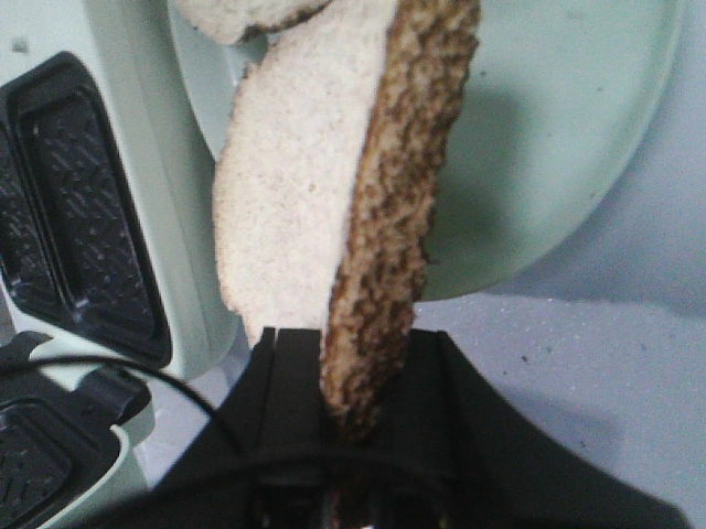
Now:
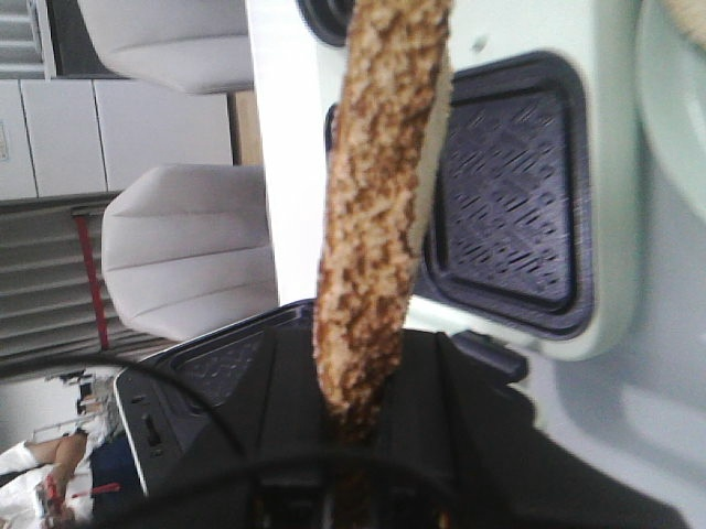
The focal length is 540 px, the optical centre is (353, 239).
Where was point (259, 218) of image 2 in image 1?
hidden
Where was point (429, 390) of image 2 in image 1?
on the gripper
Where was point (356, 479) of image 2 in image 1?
on the gripper
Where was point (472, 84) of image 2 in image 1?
[32, 91]
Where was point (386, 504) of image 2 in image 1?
on the gripper
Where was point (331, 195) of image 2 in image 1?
moved
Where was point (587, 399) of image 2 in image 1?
hidden
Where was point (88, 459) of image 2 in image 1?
out of view
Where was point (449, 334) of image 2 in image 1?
[93, 370]
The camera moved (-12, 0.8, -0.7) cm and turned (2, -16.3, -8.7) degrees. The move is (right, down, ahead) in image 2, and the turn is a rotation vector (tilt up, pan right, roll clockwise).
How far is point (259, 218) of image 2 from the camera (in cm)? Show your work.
Same point in image 1: hidden, so can't triangulate
Depth by eye ≈ 163.7 cm
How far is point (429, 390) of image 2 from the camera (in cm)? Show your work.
Same point in image 1: it moves with the camera, so can't triangulate
Depth by eye ≈ 9.5 cm
